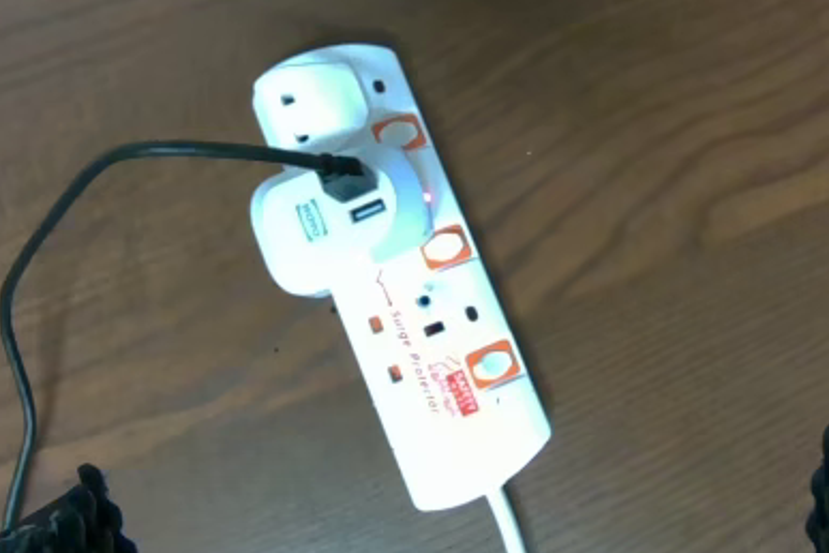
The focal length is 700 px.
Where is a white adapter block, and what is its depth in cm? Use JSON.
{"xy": [378, 249], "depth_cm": 27.2}
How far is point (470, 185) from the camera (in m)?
0.332
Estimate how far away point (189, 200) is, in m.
0.335
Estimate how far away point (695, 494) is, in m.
0.312
